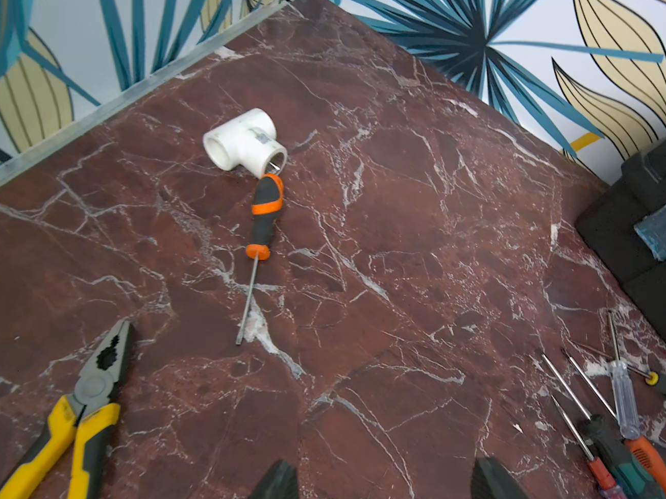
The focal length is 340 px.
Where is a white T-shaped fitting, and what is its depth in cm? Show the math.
Position in the image: (237, 144)
Edges: (217, 165), (275, 136)
Span in pixels = √((275 − 217)² + (165 − 136)²) = 65 px
Physical span ≈ 6.2 cm
Depth = focal length × physical span / span in pixels = 340 × 6.2 / 65 = 32.4 cm
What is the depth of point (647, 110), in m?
0.479
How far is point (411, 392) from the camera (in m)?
0.301
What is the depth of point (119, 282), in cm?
26.8
